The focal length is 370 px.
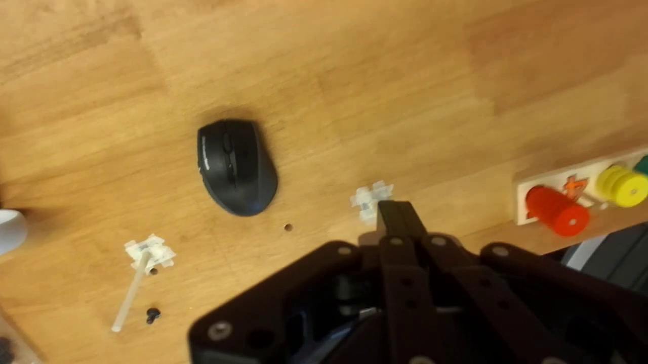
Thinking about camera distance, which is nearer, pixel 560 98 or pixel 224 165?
pixel 224 165

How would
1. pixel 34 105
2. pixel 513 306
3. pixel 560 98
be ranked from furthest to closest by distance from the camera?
pixel 560 98, pixel 34 105, pixel 513 306

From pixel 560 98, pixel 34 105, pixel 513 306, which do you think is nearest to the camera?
pixel 513 306

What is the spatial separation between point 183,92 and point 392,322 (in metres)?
0.322

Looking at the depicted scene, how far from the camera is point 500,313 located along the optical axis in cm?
8.6

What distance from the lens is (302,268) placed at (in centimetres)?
11.0

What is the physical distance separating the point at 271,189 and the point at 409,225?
256 millimetres

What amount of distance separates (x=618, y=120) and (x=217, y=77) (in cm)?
42.5

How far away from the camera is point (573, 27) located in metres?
0.359

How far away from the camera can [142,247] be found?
0.406 metres

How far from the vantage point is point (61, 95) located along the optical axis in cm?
33.4

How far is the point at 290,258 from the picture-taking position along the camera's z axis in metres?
0.433

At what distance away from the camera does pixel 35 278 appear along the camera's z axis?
40.9cm

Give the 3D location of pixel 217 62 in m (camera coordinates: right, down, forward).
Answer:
(-0.098, -0.110, 0.336)

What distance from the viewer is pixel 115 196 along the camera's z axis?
0.380m

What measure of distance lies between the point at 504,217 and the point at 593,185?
0.106 m

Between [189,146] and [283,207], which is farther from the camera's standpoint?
[283,207]

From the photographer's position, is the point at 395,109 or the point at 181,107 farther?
the point at 395,109

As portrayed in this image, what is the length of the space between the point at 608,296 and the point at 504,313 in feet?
0.118

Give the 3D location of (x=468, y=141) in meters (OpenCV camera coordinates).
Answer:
(0.152, -0.045, 0.396)

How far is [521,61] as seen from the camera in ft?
1.202

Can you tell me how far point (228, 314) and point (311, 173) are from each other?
30.4 cm

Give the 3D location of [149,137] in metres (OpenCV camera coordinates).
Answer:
(-0.170, -0.045, 0.358)
